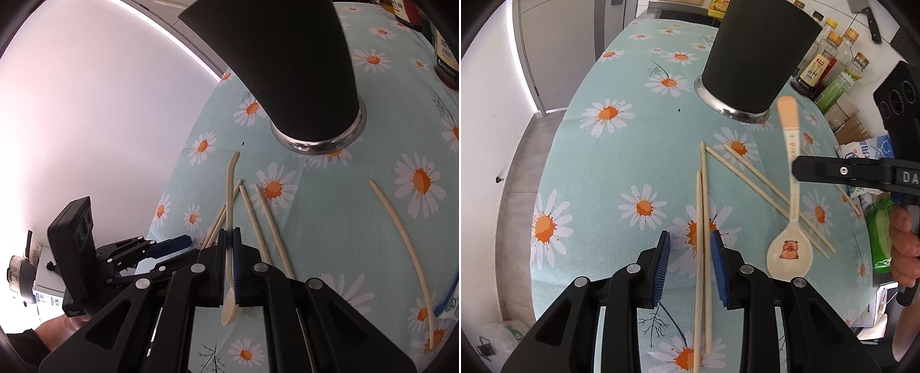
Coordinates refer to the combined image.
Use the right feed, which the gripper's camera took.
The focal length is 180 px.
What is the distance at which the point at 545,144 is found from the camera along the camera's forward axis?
101.4cm

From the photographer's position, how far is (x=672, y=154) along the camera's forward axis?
0.526 feet

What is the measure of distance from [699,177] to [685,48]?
0.311 metres

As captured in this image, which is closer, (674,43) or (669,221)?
(669,221)

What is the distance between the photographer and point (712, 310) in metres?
0.113

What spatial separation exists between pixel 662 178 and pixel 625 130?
0.212 ft

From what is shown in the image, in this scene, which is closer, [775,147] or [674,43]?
[775,147]

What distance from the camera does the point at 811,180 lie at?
10.5 cm

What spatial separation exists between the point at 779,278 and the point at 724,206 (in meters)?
0.082

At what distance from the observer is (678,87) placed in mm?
207

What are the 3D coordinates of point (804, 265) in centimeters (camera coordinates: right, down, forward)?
(9.2, 6.1, 11.5)

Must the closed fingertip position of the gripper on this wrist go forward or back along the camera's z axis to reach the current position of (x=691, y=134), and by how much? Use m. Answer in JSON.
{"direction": "forward", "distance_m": 0.044}

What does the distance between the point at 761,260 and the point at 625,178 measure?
0.135 meters

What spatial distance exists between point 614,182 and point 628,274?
0.086 metres

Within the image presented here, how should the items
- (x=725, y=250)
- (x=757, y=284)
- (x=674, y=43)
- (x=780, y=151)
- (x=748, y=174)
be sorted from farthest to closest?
(x=674, y=43)
(x=780, y=151)
(x=748, y=174)
(x=725, y=250)
(x=757, y=284)

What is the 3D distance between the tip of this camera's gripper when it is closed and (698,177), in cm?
5.4

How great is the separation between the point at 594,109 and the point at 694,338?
0.242 meters

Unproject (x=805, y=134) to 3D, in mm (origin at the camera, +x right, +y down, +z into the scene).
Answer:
(187, -93, 237)

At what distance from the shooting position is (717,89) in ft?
0.617

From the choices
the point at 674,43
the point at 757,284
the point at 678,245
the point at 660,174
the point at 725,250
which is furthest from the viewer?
the point at 674,43

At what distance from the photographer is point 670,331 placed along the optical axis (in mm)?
100

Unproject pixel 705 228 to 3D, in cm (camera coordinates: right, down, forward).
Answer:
(1.1, 2.9, 13.7)

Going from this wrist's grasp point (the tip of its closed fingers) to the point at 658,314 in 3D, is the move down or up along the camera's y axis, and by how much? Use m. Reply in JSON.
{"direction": "down", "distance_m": 0.053}

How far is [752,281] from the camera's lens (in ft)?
0.225

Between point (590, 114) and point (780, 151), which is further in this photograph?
point (780, 151)

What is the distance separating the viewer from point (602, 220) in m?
0.123

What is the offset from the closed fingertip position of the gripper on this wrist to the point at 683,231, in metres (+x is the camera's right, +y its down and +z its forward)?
(-0.006, -0.004, 0.004)
